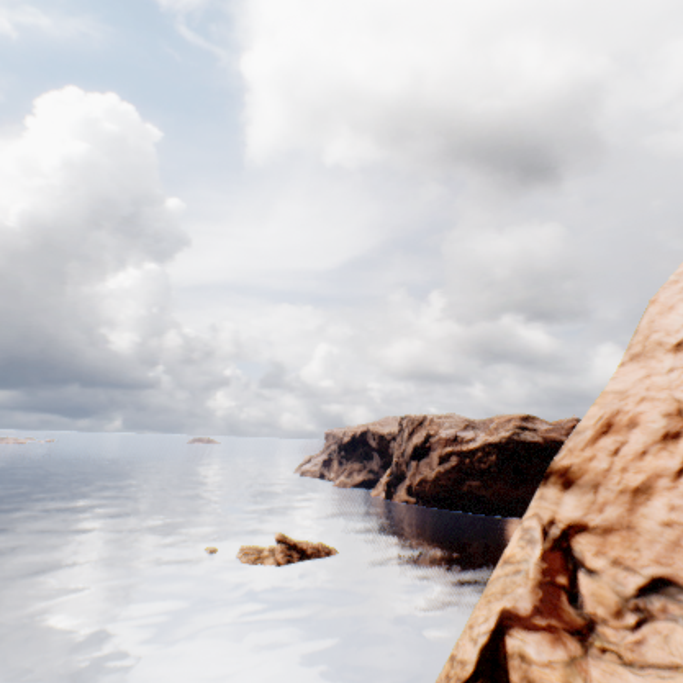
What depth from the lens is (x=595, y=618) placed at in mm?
30358

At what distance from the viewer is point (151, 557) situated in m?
54.3

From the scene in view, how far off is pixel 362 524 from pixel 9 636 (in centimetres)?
4664

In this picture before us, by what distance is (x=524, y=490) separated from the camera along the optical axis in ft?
266

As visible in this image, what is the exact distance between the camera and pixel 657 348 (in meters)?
35.7

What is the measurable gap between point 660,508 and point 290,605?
26.7m

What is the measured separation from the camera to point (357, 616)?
39.7 m

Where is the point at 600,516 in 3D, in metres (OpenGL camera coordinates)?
(15.80, -10.43, -32.81)

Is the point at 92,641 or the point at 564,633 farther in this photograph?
the point at 92,641

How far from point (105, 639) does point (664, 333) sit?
135ft

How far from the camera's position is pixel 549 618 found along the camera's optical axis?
28594 mm

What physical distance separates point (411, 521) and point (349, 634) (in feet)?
143

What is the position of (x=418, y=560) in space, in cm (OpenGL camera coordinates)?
(799, -2198, -5606)

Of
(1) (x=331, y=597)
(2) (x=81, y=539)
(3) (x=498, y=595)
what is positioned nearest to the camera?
(3) (x=498, y=595)

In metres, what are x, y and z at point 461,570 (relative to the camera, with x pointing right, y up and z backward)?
(11.61, -21.63, -52.76)

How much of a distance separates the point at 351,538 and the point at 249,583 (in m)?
21.4

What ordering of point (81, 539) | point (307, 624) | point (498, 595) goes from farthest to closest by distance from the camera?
1. point (81, 539)
2. point (307, 624)
3. point (498, 595)

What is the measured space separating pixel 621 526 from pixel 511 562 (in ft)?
22.2

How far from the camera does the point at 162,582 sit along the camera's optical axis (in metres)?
46.5

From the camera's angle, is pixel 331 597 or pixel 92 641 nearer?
pixel 92 641

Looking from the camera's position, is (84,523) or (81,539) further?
(84,523)

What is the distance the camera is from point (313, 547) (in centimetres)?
5671

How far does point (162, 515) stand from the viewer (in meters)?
77.0
